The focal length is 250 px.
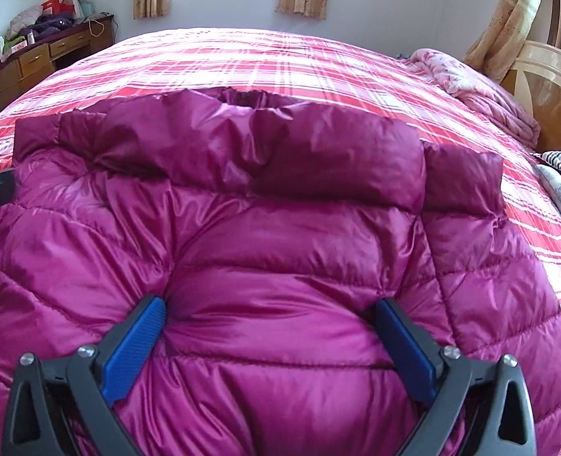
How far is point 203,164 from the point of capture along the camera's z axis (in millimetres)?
122

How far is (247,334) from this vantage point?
86 millimetres

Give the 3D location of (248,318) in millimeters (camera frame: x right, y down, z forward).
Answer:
(-12, 35, 90)

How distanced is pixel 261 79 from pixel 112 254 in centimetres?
32.4

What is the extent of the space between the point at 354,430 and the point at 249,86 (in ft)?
1.163

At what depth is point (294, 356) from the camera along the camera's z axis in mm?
82

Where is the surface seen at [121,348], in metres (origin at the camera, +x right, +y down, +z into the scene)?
(-0.052, 0.040, 0.063)

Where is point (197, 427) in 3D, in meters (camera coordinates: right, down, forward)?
(-0.028, 0.070, 0.062)

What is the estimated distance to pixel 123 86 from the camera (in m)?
0.285

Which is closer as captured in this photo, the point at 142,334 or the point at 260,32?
the point at 142,334

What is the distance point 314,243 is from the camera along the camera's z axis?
0.360ft

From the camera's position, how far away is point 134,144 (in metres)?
0.119

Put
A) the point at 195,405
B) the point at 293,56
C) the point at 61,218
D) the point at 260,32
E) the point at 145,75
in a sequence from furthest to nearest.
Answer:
the point at 260,32 → the point at 293,56 → the point at 145,75 → the point at 61,218 → the point at 195,405

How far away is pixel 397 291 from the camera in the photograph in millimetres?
111

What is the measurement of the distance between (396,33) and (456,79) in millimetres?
1261

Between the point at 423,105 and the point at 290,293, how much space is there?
1.633 feet

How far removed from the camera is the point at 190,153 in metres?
0.119

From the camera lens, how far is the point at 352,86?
367 millimetres

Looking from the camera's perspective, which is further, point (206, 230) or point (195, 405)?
point (206, 230)

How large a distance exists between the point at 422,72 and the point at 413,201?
100.5 centimetres

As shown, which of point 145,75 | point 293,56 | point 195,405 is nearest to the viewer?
point 195,405

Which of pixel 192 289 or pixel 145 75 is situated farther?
pixel 145 75

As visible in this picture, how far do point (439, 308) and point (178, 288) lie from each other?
0.403ft
